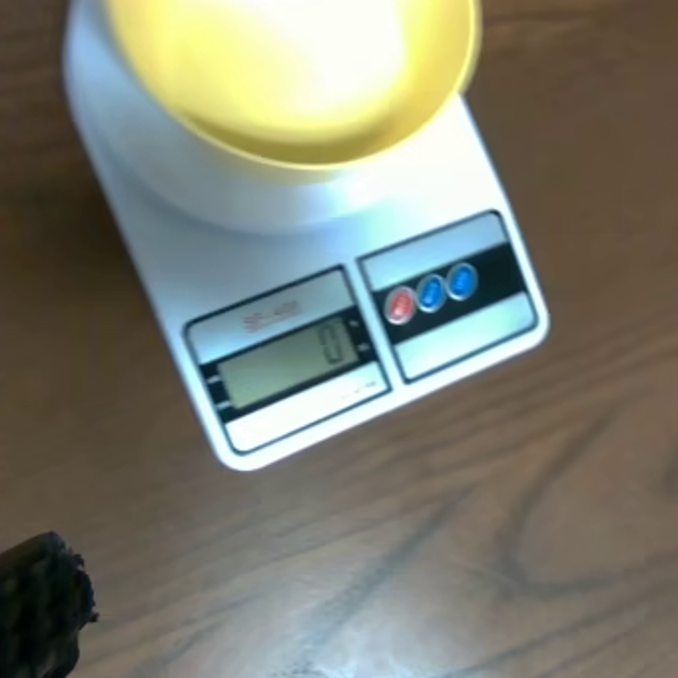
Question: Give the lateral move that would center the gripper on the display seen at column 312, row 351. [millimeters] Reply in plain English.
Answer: Seen from the wrist camera, the display seen at column 312, row 351 is offset from the fingertips by 32 mm to the left.

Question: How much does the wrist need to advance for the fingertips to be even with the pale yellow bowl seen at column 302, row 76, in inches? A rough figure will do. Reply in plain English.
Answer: In the pointing direction, the distance still to close between the jaws and the pale yellow bowl seen at column 302, row 76 is 8 in.

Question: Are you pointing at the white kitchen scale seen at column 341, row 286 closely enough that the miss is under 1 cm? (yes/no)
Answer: no

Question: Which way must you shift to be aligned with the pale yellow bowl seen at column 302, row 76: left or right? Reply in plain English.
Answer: In this image, the pale yellow bowl seen at column 302, row 76 sits on the gripper's left.

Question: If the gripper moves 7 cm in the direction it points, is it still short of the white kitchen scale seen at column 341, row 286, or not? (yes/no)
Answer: yes

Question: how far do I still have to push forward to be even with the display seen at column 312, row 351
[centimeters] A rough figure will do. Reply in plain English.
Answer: The approach depth from the fingertips to the display seen at column 312, row 351 is about 16 cm.

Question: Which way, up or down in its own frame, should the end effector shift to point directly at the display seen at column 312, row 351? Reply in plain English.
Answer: For pointing at the display seen at column 312, row 351, the required vertical shift in the tool frame is down.

